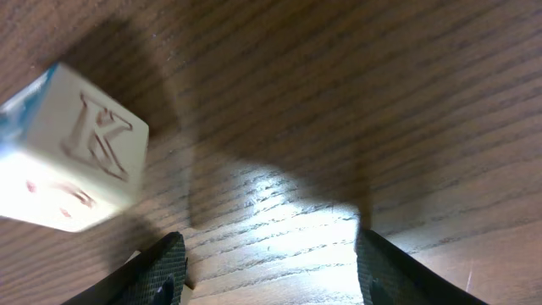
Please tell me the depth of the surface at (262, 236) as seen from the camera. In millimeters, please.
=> It's 101 mm away.
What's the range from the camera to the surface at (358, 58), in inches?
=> Roughly 2.9 in.
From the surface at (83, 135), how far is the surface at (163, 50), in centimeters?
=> It's about 3.3 cm.
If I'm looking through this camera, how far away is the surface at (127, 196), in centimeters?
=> 7.2 cm from the camera.
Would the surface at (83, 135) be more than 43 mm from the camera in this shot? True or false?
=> true
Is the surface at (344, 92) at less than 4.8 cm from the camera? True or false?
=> false
